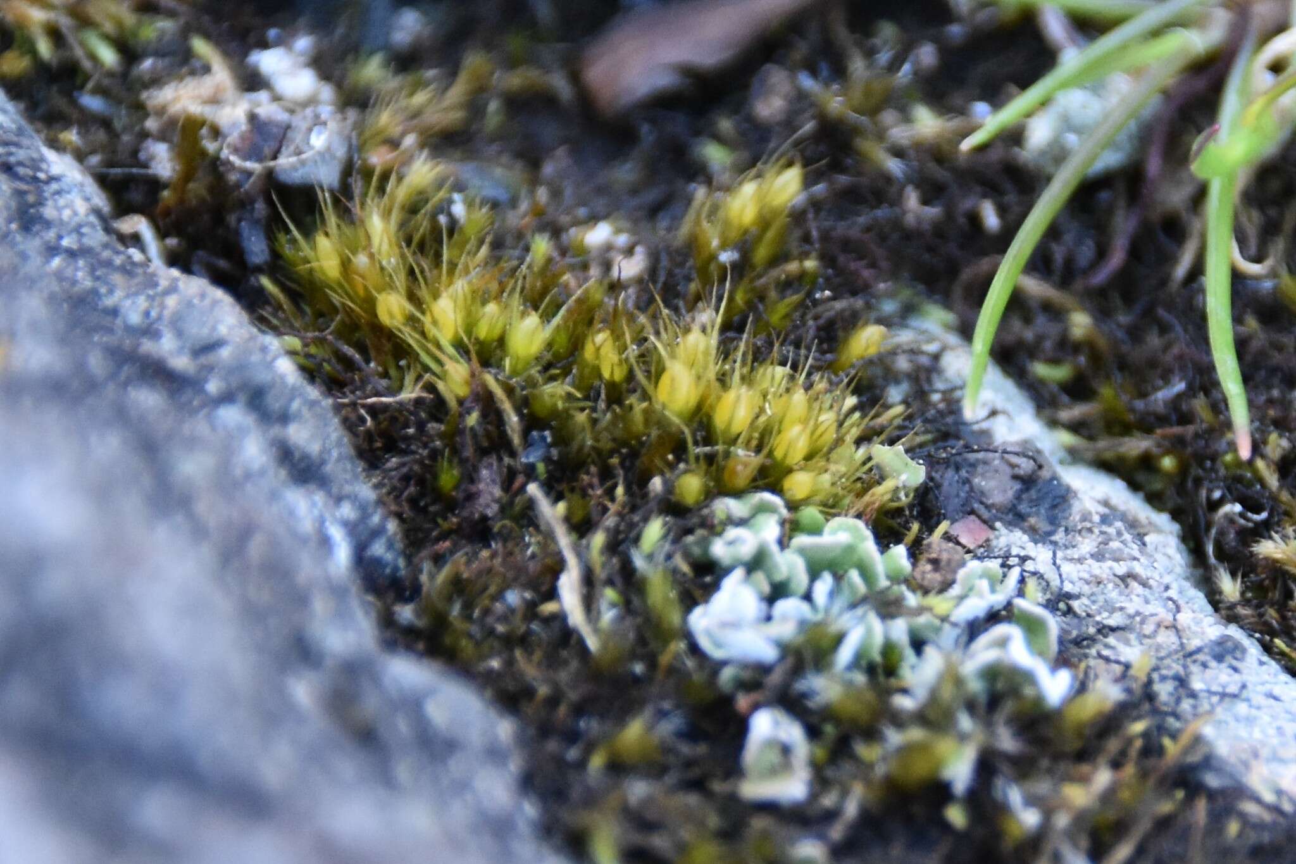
width across the pale green lichen near (869, 643): 1.7 centimeters.
the moss near (587, 342) depth (from camera): 7.1 centimeters.
est. length of the moss near (587, 342): 3.4 centimeters.
